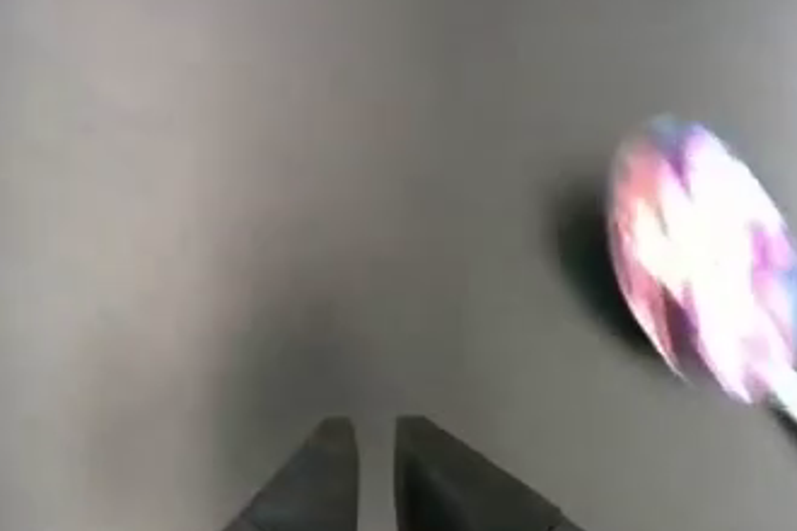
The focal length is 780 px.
How far must the jaws travel forward to reach the level of the iridescent purple spoon seen at (706, 254)? Answer: 67 mm forward.
Operator check: the iridescent purple spoon seen at (706, 254) left or right of TCP? Answer: Confirmed: right.
Up or down, and how much, to bring the fingers in line with the iridescent purple spoon seen at (706, 254) in the wrist camera picture? Answer: 9 mm up in the tool frame.
